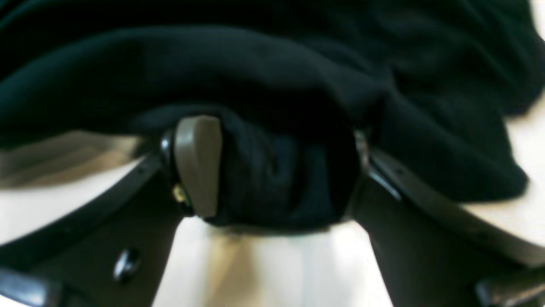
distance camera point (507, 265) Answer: 4.4 centimeters
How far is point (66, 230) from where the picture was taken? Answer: 5.4 centimeters
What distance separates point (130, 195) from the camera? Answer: 6.6 centimeters
